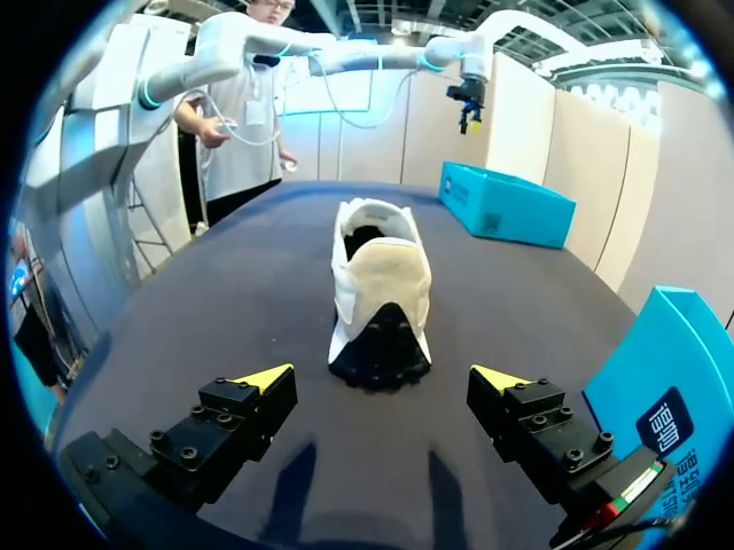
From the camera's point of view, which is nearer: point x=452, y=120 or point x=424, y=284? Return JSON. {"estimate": "point x=424, y=284"}
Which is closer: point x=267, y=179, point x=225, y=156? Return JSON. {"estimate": "point x=225, y=156"}
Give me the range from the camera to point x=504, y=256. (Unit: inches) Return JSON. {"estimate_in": 17.6}
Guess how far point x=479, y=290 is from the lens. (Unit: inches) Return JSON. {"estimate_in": 13.3}
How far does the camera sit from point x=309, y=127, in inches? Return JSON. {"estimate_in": 65.0}
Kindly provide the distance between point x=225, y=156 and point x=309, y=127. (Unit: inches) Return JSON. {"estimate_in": 53.3}
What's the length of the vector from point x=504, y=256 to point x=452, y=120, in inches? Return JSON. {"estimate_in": 64.3}
